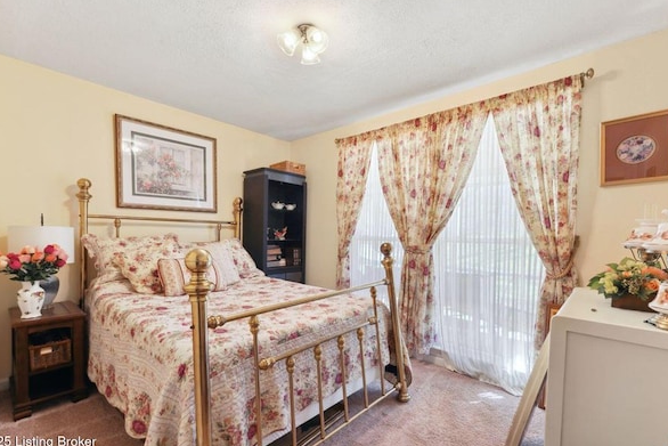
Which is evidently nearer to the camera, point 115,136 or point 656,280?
point 656,280

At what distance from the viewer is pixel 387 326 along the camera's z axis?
2.12 m

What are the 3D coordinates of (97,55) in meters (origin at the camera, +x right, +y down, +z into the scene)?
(-1.68, -1.19, 2.13)

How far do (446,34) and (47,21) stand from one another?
2.40 meters

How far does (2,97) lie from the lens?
216 cm

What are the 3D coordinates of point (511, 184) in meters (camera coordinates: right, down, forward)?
(1.34, -0.29, 2.28)

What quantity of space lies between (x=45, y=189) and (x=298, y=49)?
7.26ft

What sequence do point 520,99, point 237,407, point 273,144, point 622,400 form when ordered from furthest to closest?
point 273,144 > point 520,99 > point 237,407 > point 622,400

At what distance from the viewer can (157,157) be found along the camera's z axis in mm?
2918

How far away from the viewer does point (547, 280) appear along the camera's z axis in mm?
2113

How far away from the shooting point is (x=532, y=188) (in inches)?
86.4

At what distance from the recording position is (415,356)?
281 cm

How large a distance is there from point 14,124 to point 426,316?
3.55m

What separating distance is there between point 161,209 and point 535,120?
3.30 metres

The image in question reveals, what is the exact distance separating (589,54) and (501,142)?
0.74 meters

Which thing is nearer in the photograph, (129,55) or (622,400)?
(622,400)

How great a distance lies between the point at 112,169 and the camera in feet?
8.76

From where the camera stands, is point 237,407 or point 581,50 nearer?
point 237,407

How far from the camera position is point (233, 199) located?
11.6ft

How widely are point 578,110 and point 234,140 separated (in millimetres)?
3219

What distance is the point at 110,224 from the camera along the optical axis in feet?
8.75

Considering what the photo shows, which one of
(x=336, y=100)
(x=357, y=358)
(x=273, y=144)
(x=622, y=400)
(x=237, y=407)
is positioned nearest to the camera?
(x=622, y=400)

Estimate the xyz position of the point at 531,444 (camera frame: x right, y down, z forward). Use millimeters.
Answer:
(1115, 1246, 1720)
